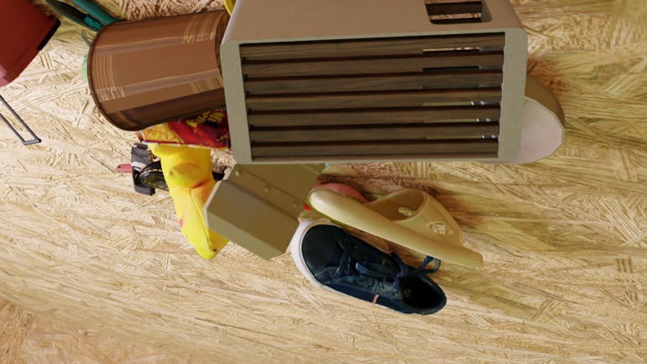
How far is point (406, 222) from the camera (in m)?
0.983
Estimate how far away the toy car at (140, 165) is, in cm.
124.5
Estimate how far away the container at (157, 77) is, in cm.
83.8
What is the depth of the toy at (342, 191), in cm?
110.4
